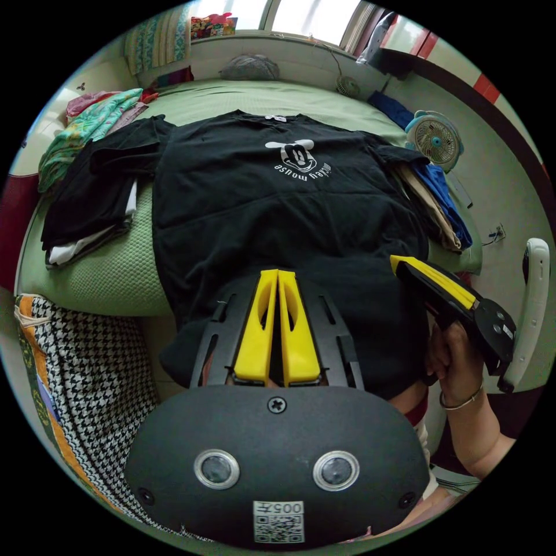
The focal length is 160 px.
<question>From where this photo was taken, how far away is the surface at [164, 380]? No need to be exact. Tell me briefly.</question>
<answer>Roughly 444 mm.</answer>
<question>Is the gap between the camera and the surface at [183, 318] smaller than 100 mm? True or false?</question>
<answer>false</answer>
<question>What is the distance between the camera and the surface at [165, 303]? No need to be exact. Tell me briefly.</question>
<answer>About 191 mm.</answer>
